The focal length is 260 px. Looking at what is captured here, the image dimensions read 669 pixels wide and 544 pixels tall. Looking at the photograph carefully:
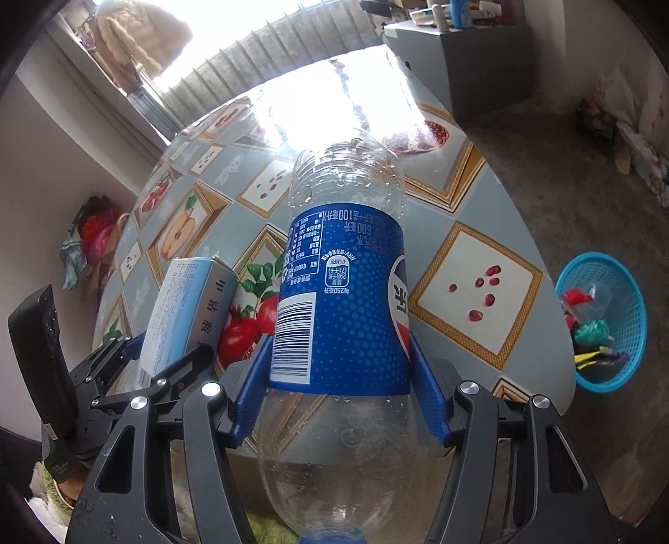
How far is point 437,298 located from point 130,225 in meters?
0.558

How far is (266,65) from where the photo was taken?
1.511 m

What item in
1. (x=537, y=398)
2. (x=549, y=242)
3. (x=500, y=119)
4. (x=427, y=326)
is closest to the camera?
(x=537, y=398)

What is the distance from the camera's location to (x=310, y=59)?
5.038 ft

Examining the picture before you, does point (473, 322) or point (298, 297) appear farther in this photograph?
point (473, 322)

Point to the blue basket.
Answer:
(602,322)

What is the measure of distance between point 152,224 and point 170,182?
0.101 metres

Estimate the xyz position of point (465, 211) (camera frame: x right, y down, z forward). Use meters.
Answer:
(0.082, -0.043, 0.154)

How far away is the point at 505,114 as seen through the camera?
73.9 centimetres

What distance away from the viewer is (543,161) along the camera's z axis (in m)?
0.603

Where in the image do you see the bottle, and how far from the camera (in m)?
(343, 293), 0.093 m

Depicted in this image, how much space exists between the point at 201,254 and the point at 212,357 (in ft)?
0.407

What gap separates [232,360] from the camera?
171mm

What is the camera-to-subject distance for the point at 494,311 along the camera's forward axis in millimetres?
123

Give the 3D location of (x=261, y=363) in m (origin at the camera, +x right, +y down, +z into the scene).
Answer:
(-0.033, 0.036, 0.095)

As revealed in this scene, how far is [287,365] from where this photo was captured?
3.48 inches

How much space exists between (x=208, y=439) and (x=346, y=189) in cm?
11.2

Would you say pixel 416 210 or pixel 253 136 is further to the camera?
pixel 253 136

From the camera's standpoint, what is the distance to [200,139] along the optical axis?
41.1 cm
